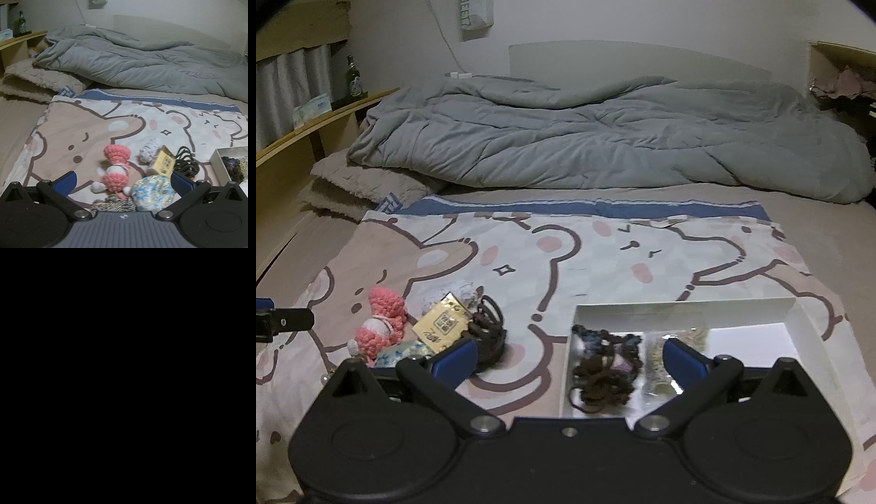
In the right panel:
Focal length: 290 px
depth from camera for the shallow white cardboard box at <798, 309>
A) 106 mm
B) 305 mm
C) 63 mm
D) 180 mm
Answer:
B
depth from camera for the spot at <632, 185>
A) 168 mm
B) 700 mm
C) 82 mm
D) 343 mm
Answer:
B
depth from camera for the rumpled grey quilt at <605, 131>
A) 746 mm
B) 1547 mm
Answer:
A
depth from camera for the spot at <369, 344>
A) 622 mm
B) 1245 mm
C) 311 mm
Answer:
C
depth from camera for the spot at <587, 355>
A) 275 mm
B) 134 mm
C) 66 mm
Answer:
A
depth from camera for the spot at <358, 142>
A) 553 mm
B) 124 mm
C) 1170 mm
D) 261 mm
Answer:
A
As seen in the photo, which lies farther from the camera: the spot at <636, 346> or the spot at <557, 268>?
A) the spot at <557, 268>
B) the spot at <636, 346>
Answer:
A
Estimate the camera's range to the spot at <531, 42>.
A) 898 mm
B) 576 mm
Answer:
A
